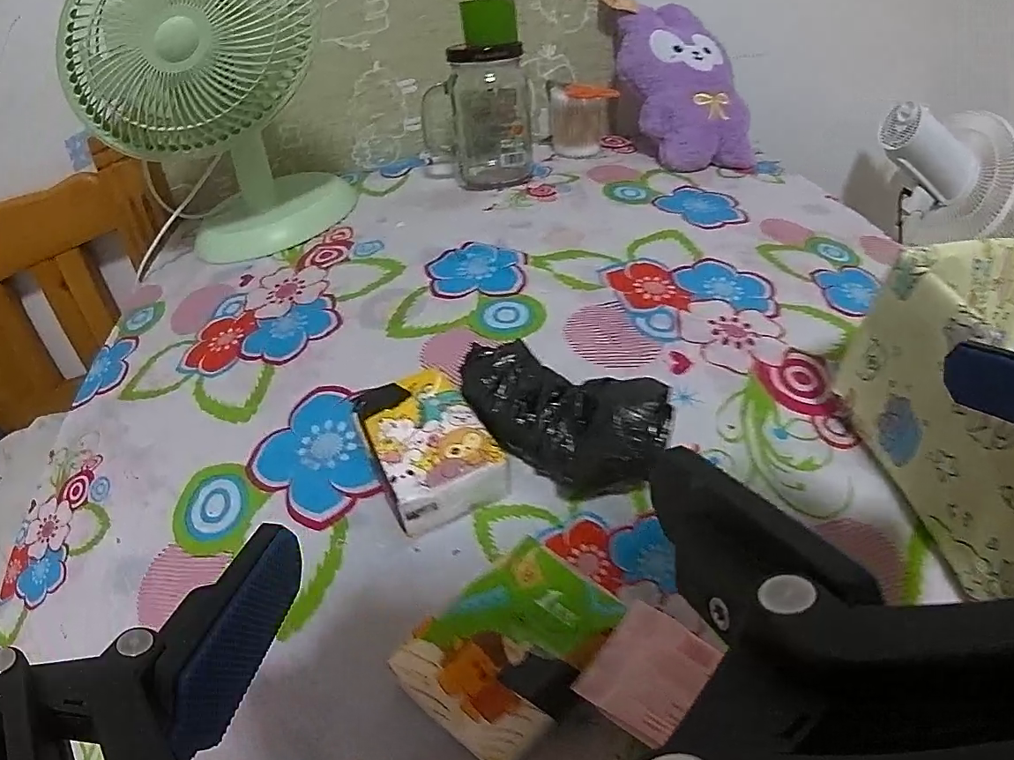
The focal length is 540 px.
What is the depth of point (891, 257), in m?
0.38
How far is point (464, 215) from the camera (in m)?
0.46
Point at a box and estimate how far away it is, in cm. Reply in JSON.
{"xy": [494, 667], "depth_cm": 15.6}
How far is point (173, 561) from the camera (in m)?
0.21
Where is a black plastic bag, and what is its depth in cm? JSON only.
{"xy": [597, 437], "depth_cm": 20.9}
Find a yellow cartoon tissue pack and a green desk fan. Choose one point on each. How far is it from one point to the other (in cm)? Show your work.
Yellow cartoon tissue pack: pixel (440, 465), depth ~ 22.1 cm
Green desk fan: pixel (190, 23), depth ~ 26.7 cm
Offset in the image plane ~ 34.0 cm
Depth offset = 26.7 - 22.1 = 4.6 cm
Distance = sqrt(offset in the image plane**2 + depth offset**2) = sqrt(34.0**2 + 4.6**2) = 34.3 cm
